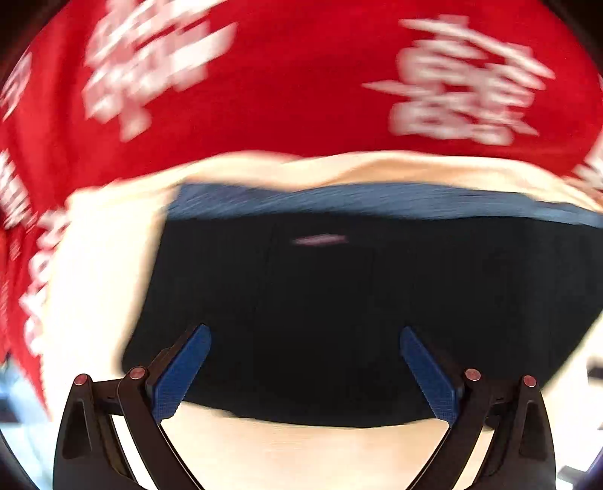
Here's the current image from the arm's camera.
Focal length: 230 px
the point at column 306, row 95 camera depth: 16 centimeters
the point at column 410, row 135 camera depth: 18 centimeters
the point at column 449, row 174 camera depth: 17 centimeters
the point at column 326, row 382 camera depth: 12 centimeters
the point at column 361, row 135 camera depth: 19 centimeters
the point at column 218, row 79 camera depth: 14 centimeters
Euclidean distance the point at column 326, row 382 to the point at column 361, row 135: 20 centimeters
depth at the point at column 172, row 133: 17 centimeters
